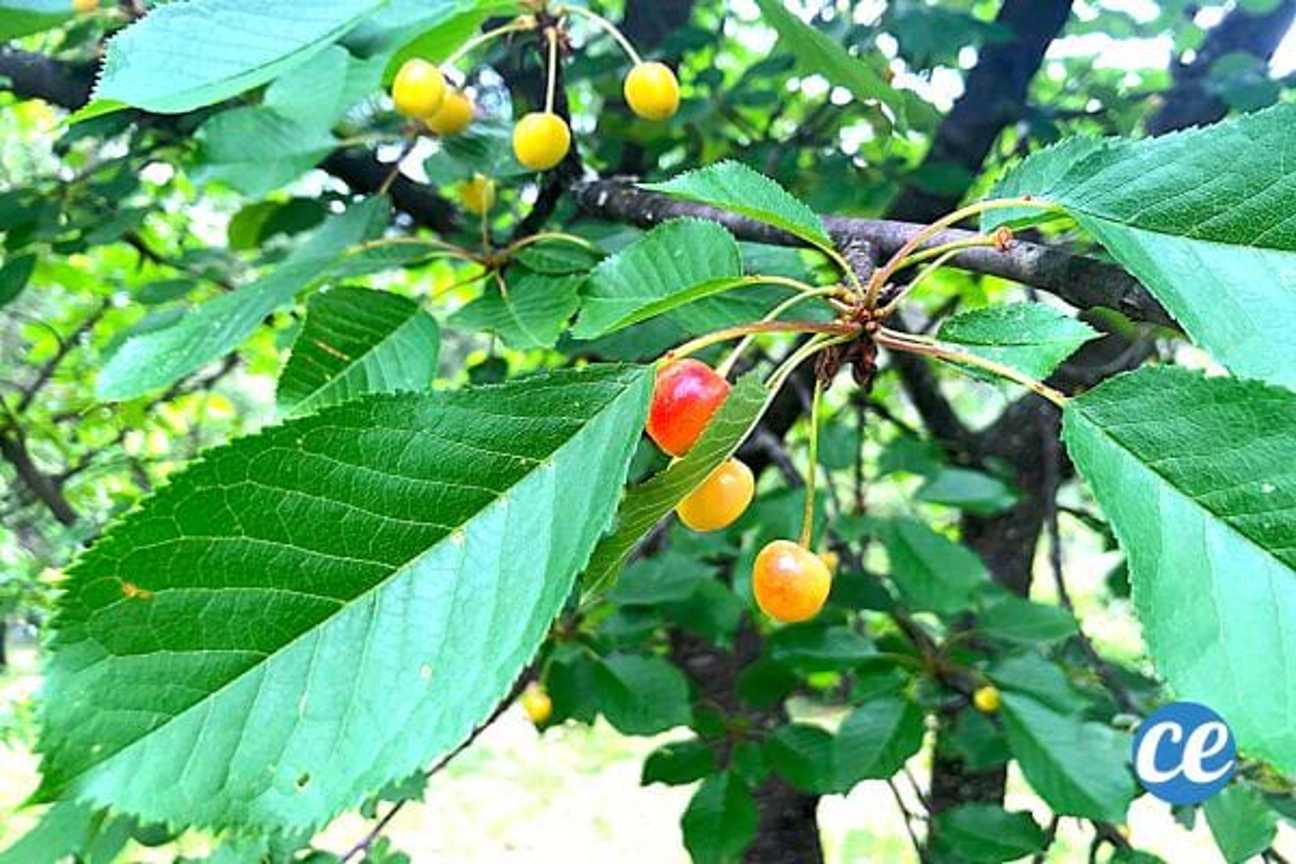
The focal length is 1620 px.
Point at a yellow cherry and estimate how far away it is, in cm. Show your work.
Location: (718, 497)
Opposite edges: (685, 523), (750, 471)
Span in the image = √((750 - 685)² + (523 - 471)²) = 83 px
True span ≈ 1.7 cm
Distance from the camera = focal length · true span / span in the image = 1620 · 1.7 / 83 = 33.2 cm
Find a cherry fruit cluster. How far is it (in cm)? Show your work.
Location: (733, 493)
Opposite edges: (659, 370), (808, 618)
Span in the image = √((808 - 659)² + (618 - 370)²) = 289 px
True span ≈ 5.9 cm
Distance from the camera = focal length · true span / span in the image = 1620 · 5.9 / 289 = 33.1 cm
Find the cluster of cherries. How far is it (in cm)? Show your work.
Location: (532, 128)
Opposite edges: (396, 109), (679, 106)
Span in the image = √((679 - 396)² + (109 - 106)²) = 283 px
True span ≈ 8.5 cm
Distance from the camera = focal length · true span / span in the image = 1620 · 8.5 / 283 = 48.7 cm
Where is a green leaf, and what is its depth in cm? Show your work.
Location: (331, 599)
Opposite edges: (37, 798), (651, 387)
Span in the image = √((651 - 37)² + (798 - 387)²) = 739 px
True span ≈ 12.4 cm
Distance from the camera = focal length · true span / span in the image = 1620 · 12.4 / 739 = 27.2 cm
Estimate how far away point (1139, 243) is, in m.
0.30
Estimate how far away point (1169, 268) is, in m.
0.30
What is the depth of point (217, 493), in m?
0.28
